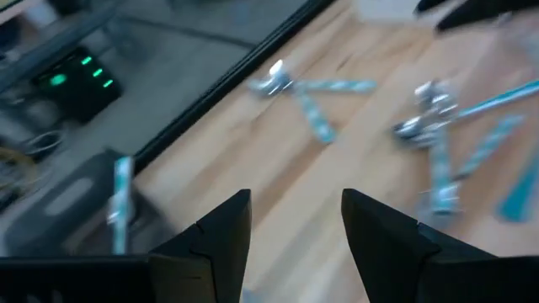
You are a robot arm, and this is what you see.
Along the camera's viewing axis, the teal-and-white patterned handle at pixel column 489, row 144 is 299 mm out.
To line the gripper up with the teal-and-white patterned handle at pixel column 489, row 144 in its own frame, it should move 230 mm to the right and 37 mm down.
